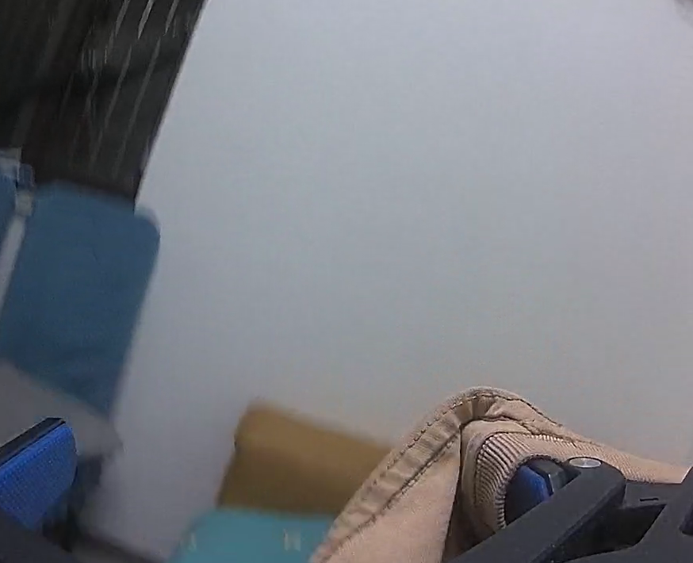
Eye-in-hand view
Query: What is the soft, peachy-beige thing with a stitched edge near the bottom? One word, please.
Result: Cloth
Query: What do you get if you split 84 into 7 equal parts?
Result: 12 in each part
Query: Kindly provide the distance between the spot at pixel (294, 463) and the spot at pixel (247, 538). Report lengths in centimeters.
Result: 20 centimeters
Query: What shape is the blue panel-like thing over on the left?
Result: It looks like a flat rectangle with a rounded corner.
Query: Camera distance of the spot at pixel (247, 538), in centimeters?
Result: 102 centimeters
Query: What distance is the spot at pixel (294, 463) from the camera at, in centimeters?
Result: 117 centimeters
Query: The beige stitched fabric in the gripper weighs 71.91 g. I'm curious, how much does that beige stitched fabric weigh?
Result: The beige stitched fabric weighs 71.91 g.
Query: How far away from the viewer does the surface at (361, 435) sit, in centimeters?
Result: 130 centimeters
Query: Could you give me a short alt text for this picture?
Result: A robot gripper holds a piece of beige fabric in front of a plain pale surface, with blue, brown and teal objects nearby.
